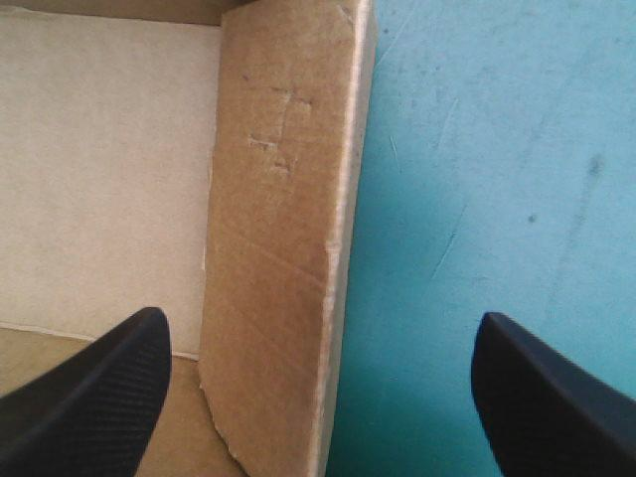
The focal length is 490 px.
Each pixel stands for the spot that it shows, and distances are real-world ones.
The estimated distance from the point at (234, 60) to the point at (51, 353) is 182 millimetres.
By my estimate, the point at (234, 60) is 204 millimetres from the camera.
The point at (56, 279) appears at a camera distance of 271 millimetres.
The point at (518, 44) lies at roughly 233 millimetres from the camera.
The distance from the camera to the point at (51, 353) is 260 millimetres.
